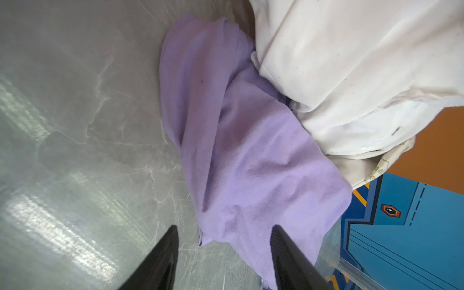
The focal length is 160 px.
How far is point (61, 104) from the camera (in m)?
0.110
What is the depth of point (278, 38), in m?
0.121
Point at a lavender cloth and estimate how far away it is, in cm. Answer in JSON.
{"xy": [261, 178], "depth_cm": 17.4}
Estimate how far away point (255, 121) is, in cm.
14.7
